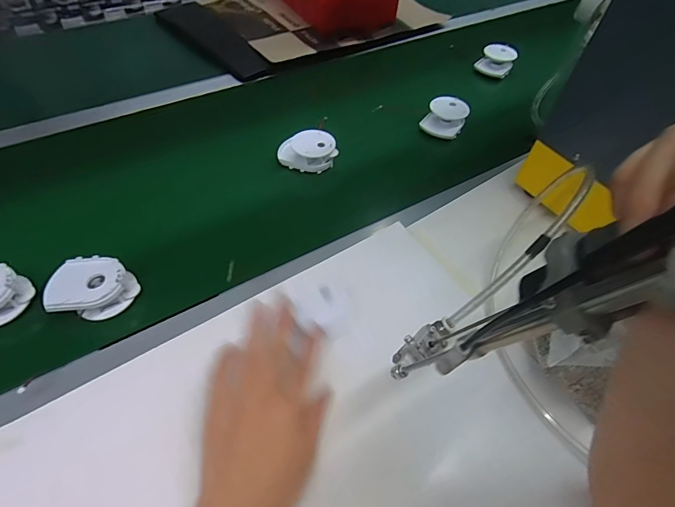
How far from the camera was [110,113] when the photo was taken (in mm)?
721

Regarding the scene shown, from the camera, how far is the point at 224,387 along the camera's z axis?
0.354 meters

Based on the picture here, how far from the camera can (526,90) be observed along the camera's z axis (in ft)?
2.732

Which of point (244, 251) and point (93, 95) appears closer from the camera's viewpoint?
point (244, 251)

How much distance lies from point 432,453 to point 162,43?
4.075ft

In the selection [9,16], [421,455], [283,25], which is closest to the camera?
[421,455]

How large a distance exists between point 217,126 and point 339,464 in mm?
600

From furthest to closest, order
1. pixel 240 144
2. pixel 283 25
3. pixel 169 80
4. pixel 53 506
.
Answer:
pixel 169 80, pixel 283 25, pixel 240 144, pixel 53 506

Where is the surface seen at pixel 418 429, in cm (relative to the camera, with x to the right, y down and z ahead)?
(8.0, 17.4, 40.9)

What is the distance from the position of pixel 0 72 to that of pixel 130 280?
1.761 metres

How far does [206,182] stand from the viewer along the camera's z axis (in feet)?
2.490

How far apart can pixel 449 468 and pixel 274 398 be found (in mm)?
190

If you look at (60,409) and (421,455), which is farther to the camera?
(421,455)

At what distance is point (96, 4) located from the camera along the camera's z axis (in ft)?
5.675

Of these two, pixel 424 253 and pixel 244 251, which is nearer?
pixel 424 253

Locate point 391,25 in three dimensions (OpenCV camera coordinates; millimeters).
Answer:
(117, -495, 896)

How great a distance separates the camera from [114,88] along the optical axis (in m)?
1.272

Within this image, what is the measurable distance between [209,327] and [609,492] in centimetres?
36.9

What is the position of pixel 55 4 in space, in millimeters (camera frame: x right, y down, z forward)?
(-1129, -998, 1654)

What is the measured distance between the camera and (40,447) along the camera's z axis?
334 millimetres

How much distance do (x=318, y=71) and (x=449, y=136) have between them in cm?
27.4

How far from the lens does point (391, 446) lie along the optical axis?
0.412 meters

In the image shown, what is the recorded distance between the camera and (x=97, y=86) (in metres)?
1.278
